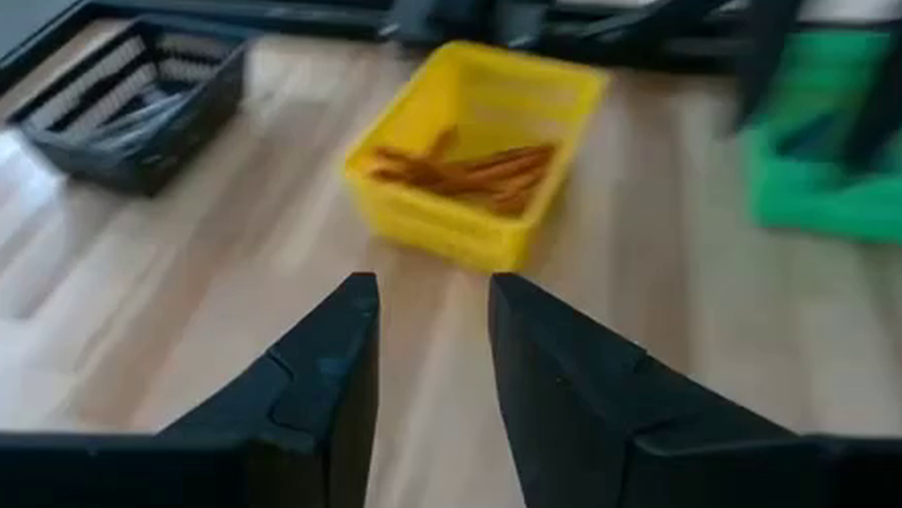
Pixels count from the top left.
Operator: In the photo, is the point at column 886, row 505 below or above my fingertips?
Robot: In the photo, the point at column 886, row 505 is below the fingertips.
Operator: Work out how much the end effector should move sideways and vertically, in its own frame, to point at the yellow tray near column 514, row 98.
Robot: Move the gripper 3.1 in right and 1.5 in down.
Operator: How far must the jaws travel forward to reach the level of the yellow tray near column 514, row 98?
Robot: Close to 13.5 in.
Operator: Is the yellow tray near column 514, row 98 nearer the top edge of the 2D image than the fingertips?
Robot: Yes.
